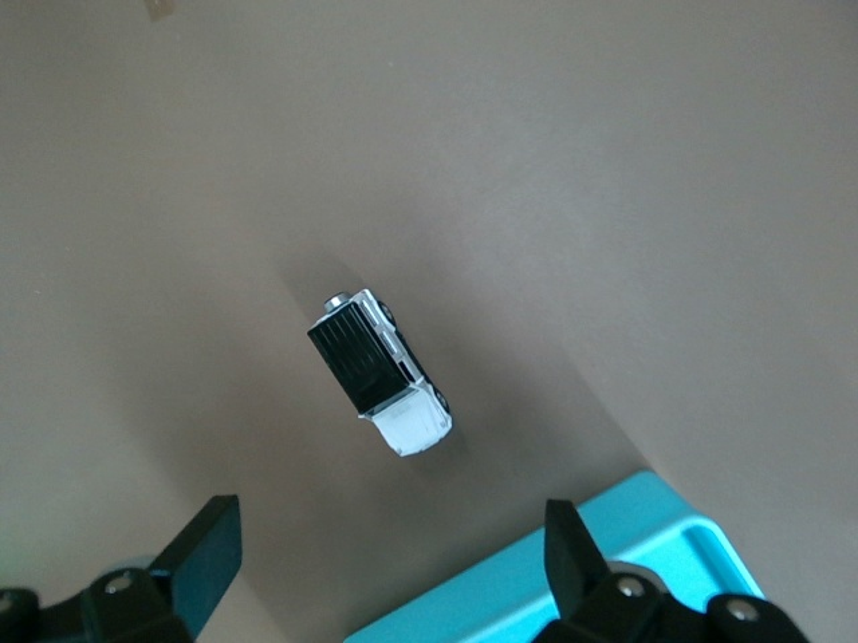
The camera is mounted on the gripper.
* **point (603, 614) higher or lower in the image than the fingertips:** lower
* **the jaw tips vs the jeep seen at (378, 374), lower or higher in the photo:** lower
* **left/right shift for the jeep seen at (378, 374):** 2.5 centimeters left
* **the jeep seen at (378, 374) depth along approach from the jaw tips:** 20.1 centimeters
